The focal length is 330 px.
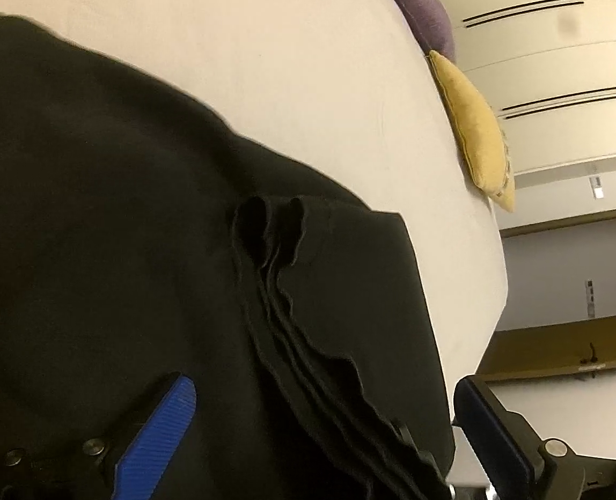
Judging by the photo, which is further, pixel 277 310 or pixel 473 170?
pixel 473 170

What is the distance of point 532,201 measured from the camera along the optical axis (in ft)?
7.539

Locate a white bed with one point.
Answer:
[205, 19]

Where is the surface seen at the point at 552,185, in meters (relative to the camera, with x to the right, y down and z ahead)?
(1.984, -0.595, 2.158)

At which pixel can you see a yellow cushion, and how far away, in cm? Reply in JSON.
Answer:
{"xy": [477, 126], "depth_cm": 78.3}

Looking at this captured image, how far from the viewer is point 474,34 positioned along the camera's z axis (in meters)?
2.169

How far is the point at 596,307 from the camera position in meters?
2.107

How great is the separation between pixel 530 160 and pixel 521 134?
0.709 feet

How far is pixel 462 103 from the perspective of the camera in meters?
0.802

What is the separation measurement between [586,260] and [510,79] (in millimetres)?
1673

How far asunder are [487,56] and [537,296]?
216.6 cm

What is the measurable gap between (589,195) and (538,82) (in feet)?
3.283

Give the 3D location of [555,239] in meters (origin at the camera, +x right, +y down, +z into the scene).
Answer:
(2.148, -0.158, 2.314)

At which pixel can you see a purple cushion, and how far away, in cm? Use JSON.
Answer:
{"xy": [420, 19], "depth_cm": 80.7}

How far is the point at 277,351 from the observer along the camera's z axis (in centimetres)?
14.3

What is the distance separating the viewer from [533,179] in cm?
217.0

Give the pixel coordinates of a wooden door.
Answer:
(603, 341)

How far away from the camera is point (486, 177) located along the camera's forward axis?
2.580ft

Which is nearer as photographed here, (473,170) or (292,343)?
(292,343)

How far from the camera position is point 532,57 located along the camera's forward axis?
188.7 cm
